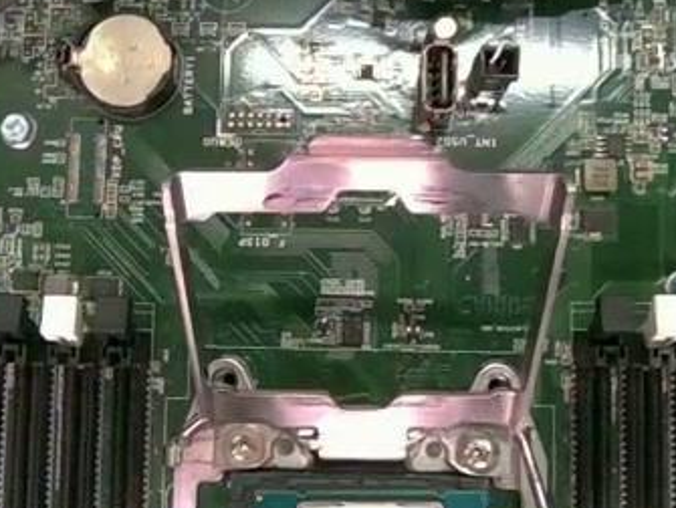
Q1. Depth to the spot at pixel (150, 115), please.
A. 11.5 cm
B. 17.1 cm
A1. B

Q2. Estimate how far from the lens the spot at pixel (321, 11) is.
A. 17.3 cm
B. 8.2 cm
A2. A

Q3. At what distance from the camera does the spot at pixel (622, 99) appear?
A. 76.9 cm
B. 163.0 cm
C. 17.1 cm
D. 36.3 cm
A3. C

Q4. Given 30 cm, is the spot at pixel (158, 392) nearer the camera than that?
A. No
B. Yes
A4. B

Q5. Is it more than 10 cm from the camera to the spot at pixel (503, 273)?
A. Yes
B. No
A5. A

